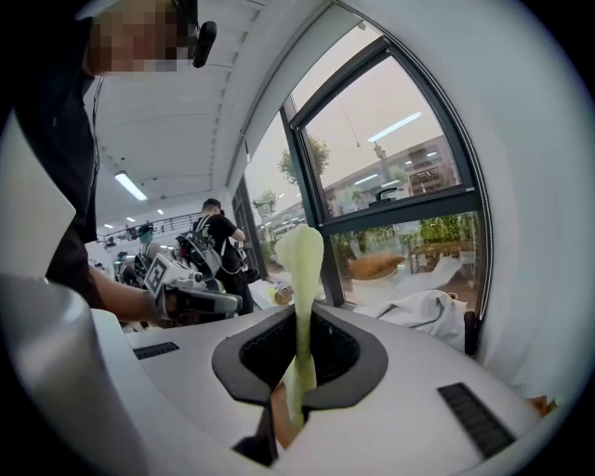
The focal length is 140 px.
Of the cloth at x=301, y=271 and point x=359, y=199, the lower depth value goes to the cloth at x=301, y=271.
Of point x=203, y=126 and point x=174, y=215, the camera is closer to point x=203, y=126.
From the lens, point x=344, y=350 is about 2.6 in away.
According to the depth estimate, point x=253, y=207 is 85.1 in from the camera.
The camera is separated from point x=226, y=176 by 106.6 in.
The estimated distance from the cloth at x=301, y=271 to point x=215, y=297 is 6.9 in.
